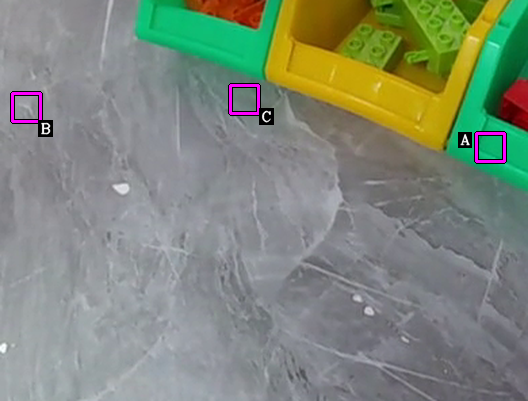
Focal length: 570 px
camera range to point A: 11.1 inches
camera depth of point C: 15.0 inches
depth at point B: 16.9 inches
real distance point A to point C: 6.7 inches
